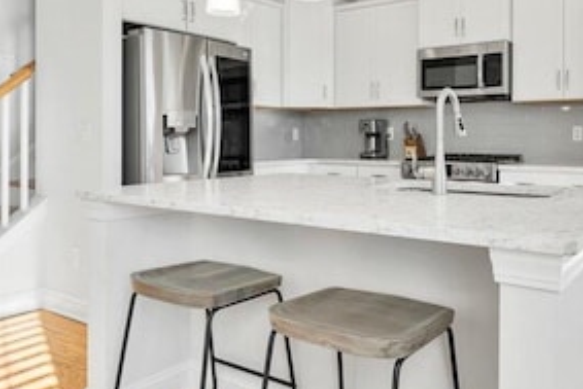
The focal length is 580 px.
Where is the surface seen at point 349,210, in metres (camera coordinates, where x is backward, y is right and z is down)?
(-1.50, 0.16, 0.04)

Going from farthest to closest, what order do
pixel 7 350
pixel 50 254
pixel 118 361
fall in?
pixel 50 254
pixel 7 350
pixel 118 361

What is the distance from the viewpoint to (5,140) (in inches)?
143

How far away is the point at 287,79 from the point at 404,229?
3.81 metres

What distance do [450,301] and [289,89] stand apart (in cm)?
351

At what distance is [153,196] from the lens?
1.96 m

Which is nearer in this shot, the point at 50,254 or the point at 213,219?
the point at 213,219

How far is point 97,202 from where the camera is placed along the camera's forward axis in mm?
2161

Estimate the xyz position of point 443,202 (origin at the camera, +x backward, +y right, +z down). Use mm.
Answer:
(-1698, 464, 20)

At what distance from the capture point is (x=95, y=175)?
3449mm

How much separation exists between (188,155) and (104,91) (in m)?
0.62

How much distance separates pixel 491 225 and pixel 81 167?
2838mm

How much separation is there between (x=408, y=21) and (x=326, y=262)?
3166mm

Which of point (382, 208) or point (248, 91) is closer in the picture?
point (382, 208)

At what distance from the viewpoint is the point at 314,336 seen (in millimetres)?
1480

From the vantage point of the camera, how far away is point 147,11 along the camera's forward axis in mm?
3545

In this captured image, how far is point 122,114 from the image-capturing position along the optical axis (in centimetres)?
351

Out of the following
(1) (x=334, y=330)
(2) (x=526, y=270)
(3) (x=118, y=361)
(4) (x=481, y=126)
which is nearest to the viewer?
(2) (x=526, y=270)

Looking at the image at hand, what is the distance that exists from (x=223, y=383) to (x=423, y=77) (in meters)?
2.91

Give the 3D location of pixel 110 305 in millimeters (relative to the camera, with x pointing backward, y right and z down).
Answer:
(-2215, -632, 384)

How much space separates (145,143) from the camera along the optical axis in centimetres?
343

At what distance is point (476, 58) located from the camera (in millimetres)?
4034

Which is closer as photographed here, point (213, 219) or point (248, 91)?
point (213, 219)
